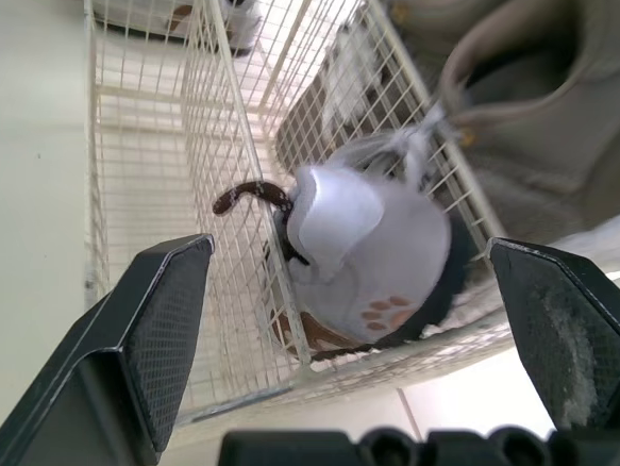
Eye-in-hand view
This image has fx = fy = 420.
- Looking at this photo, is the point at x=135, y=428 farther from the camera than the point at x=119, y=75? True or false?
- False.
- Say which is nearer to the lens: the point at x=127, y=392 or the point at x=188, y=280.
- The point at x=127, y=392.
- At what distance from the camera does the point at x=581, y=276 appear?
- ~3 inches.
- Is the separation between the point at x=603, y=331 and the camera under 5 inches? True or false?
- True.
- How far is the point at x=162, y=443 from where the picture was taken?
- ~3 inches.
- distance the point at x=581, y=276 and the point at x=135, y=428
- ~3 inches.
